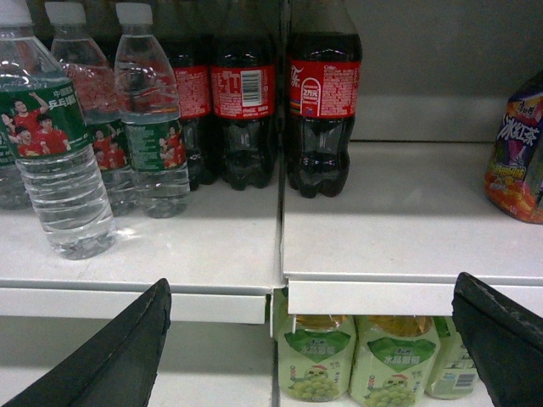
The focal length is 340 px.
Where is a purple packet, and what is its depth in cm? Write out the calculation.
Location: (518, 160)
Opposite edges: (513, 94), (513, 217)
Apparent span = 217 - 94 = 123 px
Physical span: about 13.9 cm
Depth = focal length * physical span / apparent span = 340 * 13.9 / 123 = 38.4 cm
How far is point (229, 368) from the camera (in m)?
0.52
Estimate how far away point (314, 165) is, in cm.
41.4
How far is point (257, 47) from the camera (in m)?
0.38
